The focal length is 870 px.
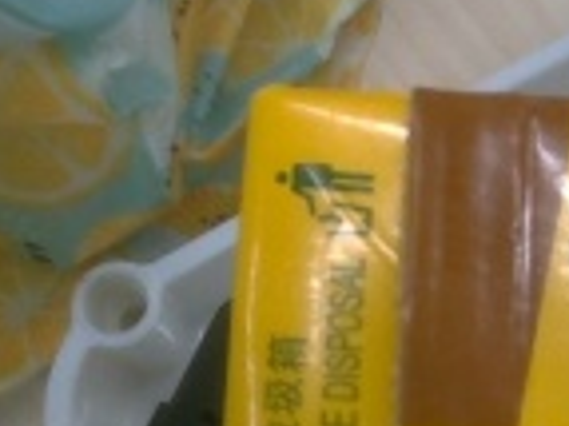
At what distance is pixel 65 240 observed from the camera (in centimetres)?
18.6

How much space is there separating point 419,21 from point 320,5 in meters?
0.053

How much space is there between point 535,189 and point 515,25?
167mm

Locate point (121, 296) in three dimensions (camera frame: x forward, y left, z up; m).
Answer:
(0.173, 0.031, -0.017)

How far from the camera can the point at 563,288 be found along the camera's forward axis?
7.1 centimetres

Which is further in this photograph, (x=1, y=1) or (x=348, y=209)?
(x=1, y=1)

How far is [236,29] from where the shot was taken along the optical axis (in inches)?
7.24

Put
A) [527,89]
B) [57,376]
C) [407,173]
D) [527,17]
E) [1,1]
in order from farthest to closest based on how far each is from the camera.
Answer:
[527,17], [527,89], [57,376], [1,1], [407,173]

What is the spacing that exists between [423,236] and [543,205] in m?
0.011

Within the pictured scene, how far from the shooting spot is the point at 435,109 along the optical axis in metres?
0.075

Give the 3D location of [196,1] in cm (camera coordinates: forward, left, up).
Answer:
(17.9, 1.7, 4.1)

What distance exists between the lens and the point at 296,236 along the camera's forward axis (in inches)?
3.02

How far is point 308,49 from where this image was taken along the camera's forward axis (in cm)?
18.5

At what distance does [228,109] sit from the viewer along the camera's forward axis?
0.186 metres

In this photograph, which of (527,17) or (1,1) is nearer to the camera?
(1,1)

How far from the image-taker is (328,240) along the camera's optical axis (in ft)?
0.250

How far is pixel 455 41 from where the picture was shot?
0.227 metres

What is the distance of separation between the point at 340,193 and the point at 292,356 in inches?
0.59

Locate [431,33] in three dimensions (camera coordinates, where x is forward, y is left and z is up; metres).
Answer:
(0.228, -0.039, 0.047)

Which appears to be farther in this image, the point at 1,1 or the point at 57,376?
the point at 57,376

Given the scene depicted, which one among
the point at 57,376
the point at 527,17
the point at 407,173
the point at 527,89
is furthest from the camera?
the point at 527,17
